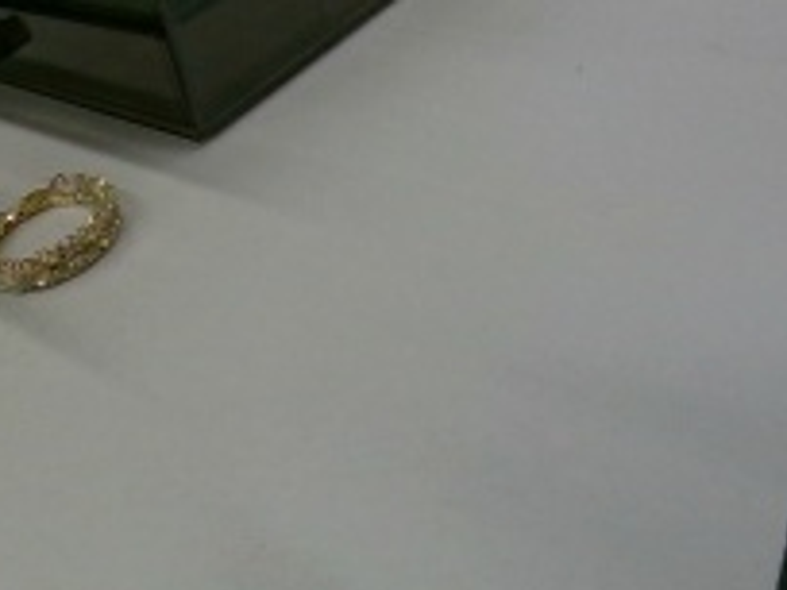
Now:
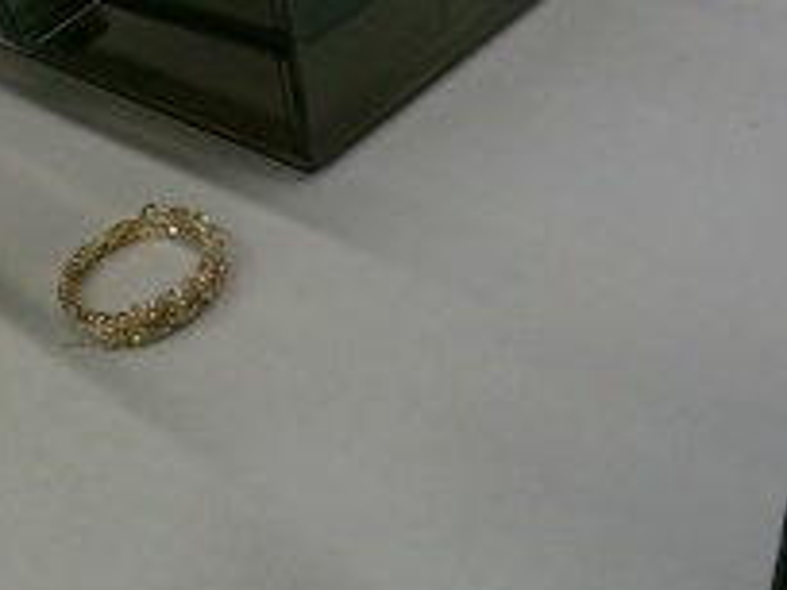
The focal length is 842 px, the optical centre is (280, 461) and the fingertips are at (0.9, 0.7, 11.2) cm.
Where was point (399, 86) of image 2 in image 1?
[276, 65]
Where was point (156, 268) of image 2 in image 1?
[61, 225]
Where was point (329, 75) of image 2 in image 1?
[209, 54]
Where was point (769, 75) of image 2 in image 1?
[602, 30]
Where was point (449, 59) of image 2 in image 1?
[321, 43]
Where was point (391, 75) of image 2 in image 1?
[268, 55]
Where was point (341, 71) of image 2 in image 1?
[221, 52]
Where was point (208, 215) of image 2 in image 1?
[105, 178]
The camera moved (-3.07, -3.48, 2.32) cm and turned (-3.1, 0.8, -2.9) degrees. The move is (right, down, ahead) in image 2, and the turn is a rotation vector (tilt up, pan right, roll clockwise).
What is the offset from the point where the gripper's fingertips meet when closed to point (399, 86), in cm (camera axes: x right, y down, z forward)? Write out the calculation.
Match in image 1: (276, 65)
Lens distortion: small
With the camera's turn undone = (276, 65) rotated by (3.1, -0.8, 2.9) degrees = (286, 8)
Shift in x = 286 − 399 = -113 px
Pixels from centre = 286 − 280 = 6 px
Depth = (focal length × move right − pixels from centre × move ahead) ÷ shift = (842 × (-3.07) − 6 × 2.32) ÷ (-113) = (-2584.94 − 13.92) ÷ (-113) = -2598.86 ÷ (-113) = 23.0 cm
Right of the camera = (x − centre x) × depth ÷ focal length = (399 − 280) × 23.0 ÷ 842 = 3.3 cm
Down from the camera = (y − centre y) × depth ÷ focal length = (86 − 461) × 23.0 ÷ 842 = -10.2 cm
From the fingertips = (right, down, depth) − fingertips = (3.3, -10.2, 23.0) − (0.9, 0.7, 11.2) = (2.4, -10.9, 11.8) cm
Between the fingers? no
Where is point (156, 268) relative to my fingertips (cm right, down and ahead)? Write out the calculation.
Match in image 1: (61, 225)
Lens distortion: small
With the camera's turn undone = (61, 225) rotated by (3.1, -0.8, 2.9) degrees = (58, 163)
Shift in y = 163 − 268 = -105 px
Pixels from centre = 163 − 461 = -298 px
Depth = (focal length × move down − pixels from centre × move ahead) ÷ shift = (842 × (-3.48) − (-298) × 2.32) ÷ (-105) = (-2930.16 − (-691.36)) ÷ (-105) = -2238.8 ÷ (-105) = 21.3 cm
Right of the camera = (x − centre x) × depth ÷ focal length = (156 − 280) × 21.3 ÷ 842 = -3.1 cm
Down from the camera = (y − centre y) × depth ÷ focal length = (268 − 461) × 21.3 ÷ 842 = -4.9 cm
From the fingertips = (right, down, depth) − fingertips = (-3.1, -4.9, 21.3) − (0.9, 0.7, 11.2) = (-4.0, -5.6, 10.1) cm
Between the fingers? no
